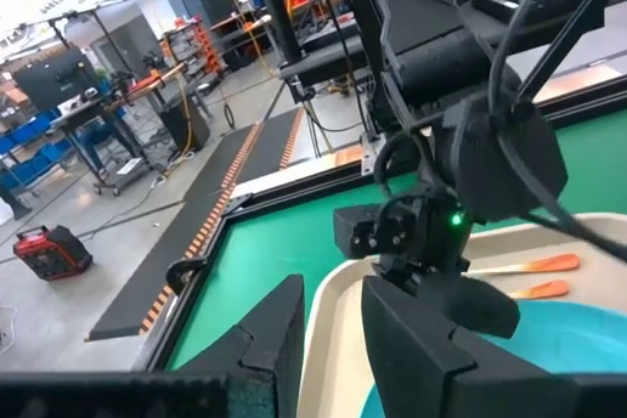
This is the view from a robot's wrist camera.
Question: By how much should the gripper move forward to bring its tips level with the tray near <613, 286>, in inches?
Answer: It's 10.0 in.

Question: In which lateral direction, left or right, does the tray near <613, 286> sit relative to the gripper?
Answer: Right, I think.

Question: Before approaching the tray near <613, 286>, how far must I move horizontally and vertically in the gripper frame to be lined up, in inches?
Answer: Move the gripper 12.1 in right and 5.5 in down.

